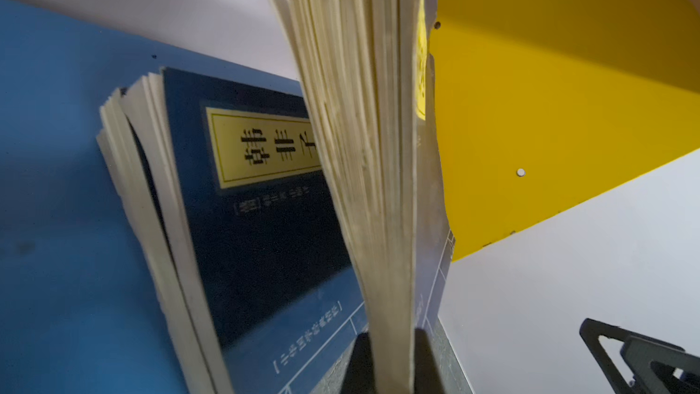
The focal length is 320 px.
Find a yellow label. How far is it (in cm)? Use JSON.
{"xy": [264, 145], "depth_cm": 14.1}
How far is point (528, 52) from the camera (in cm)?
22.1
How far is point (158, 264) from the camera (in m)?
0.119
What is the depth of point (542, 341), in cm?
55.8
